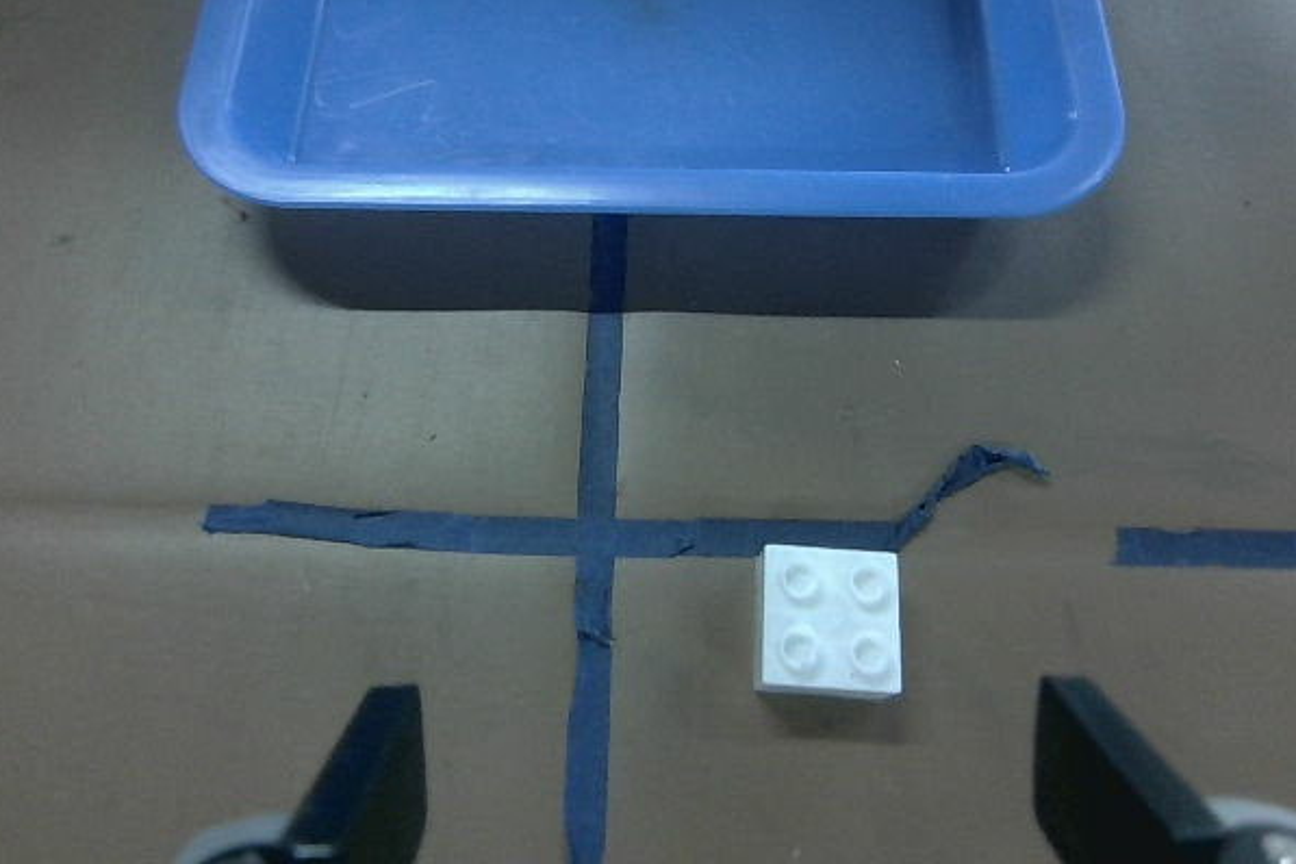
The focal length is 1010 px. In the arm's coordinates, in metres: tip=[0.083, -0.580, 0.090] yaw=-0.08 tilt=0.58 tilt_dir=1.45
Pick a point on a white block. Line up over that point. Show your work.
White block: pixel (830, 602)
Spot straight below the gripper: (696, 759)
Error right in the picture ≈ 0.031 m
Error up in the picture ≈ 0.032 m
Picture right, in the arm's axes = (cos(yaw), sin(yaw)) = (cos(-0.08), sin(-0.08)) = (0.997, -0.080)
Picture up, in the arm's axes = (-sin(yaw), cos(yaw)) = (0.080, 0.997)
Move = error right × picture right + error up × picture up = 0.031 × (0.997, -0.080) + 0.032 × (0.080, 0.997) = (0.033, 0.029) m
Target = tip + move = (0.083, -0.580) + (0.033, 0.029) = (0.116, -0.551) m
Distance to move = √(0.033² + 0.029²) = 0.044 m
Lined up before the move (within 0.02 m)? 0.044 ≥ 0.02, so no
